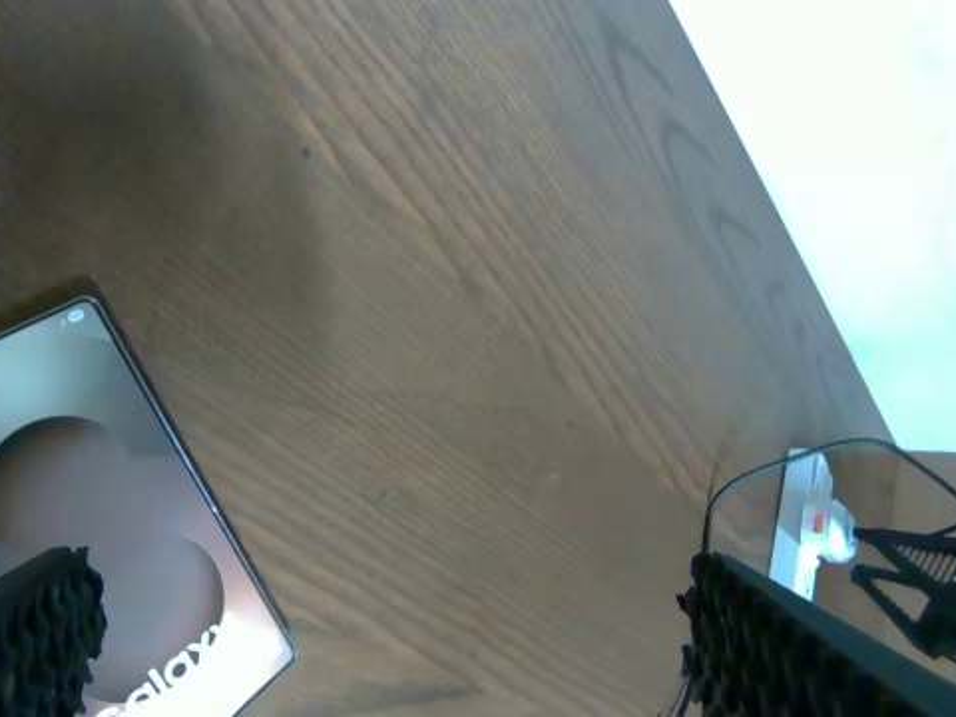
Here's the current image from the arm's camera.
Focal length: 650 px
To grab the phone located at [14, 449], do I steer left or right?
[a] right
[b] left
[b] left
How far to go forward till I'm level with the phone located at [14, 449]?
[a] 3.7 inches
[b] 5.8 inches
[a] 3.7 inches
